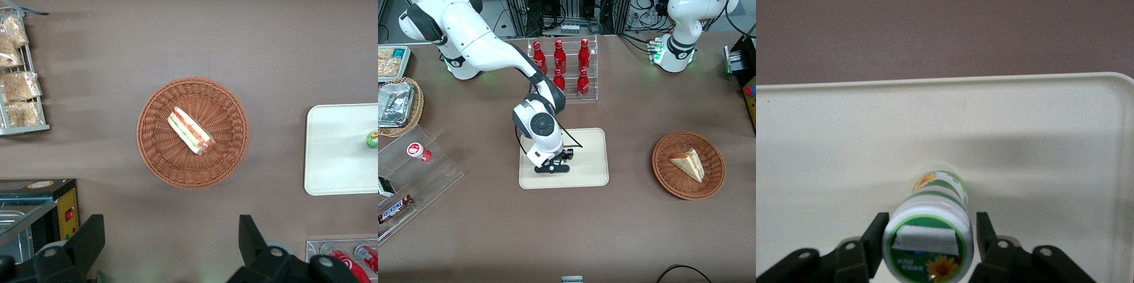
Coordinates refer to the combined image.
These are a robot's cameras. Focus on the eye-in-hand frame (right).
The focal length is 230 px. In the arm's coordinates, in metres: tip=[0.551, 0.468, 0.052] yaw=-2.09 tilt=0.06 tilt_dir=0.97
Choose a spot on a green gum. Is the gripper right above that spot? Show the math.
Green gum: at (928, 235)
Where the gripper would land: (933, 220)
Gap right in the image ≈ 0.001 m
Gap up in the image ≈ 0.004 m
Image right, in the arm's axes = (cos(yaw), sin(yaw)) = (cos(-2.09), sin(-2.09)) = (-0.496, -0.868)
Image up, in the arm's axes = (-sin(yaw), cos(yaw)) = (0.868, -0.496)
Move = gap right × image right + gap up × image up = 0.001 × (-0.496, -0.868) + 0.004 × (0.868, -0.496) = (0.003, -0.003) m
New position = tip + move = (0.551, 0.468) + (0.003, -0.003) = (0.554, 0.465) m
Distance to move = √(0.003² + (-0.003)²) = 0.004 m
Lined up (within 0.02 m)? 0.004 < 0.02, so yes
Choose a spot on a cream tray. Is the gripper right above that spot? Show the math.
Cream tray: at (1039, 147)
Where the gripper would land: (933, 220)
Gap right in the image ≈ 0.090 m
Gap up in the image ≈ 0.041 m
Image right, in the arm's axes = (cos(yaw), sin(yaw)) = (cos(-2.09), sin(-2.09)) = (-0.496, -0.868)
Image up, in the arm's axes = (-sin(yaw), cos(yaw)) = (0.868, -0.496)
Move = gap right × image right + gap up × image up = 0.090 × (-0.496, -0.868) + 0.041 × (0.868, -0.496) = (-0.009, -0.098) m
New position = tip + move = (0.551, 0.468) + (-0.009, -0.098) = (0.542, 0.370) m
Distance to move = √((-0.009)² + (-0.098)²) = 0.098 m
Lined up (within 0.02 m)? 0.098 ≥ 0.02, so no
